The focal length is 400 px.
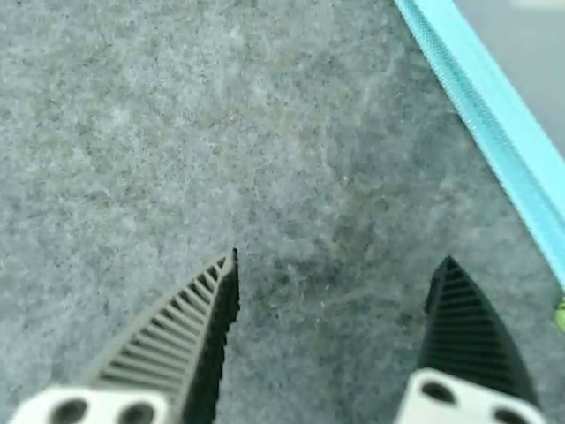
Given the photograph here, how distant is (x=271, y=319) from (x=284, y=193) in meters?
0.048

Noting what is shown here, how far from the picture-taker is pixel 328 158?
15.5cm

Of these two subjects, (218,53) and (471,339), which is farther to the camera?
(218,53)

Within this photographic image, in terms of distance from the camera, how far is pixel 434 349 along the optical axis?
8.4 centimetres

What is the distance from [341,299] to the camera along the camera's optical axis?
14.5cm

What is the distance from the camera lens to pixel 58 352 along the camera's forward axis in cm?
14.8

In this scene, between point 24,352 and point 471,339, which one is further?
point 24,352

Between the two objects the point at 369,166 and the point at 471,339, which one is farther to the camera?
the point at 369,166

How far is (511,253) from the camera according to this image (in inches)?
5.66

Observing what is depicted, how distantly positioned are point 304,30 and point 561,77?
10.2cm

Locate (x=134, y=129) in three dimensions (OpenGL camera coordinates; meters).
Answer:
(-0.060, 0.035, -0.162)

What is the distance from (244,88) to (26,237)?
0.104 metres

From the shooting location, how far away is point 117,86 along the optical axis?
16.6 centimetres

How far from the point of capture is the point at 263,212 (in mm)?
153

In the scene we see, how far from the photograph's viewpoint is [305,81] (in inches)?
6.34

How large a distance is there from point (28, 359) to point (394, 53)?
18.4 cm

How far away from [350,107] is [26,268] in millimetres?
141

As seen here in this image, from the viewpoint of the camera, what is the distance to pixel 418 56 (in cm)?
16.0

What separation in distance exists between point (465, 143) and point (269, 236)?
3.25 inches

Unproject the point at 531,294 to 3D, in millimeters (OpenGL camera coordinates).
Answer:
(88, -28, -141)

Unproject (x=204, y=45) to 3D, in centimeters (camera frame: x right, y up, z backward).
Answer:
(-3.2, 7.1, -16.7)
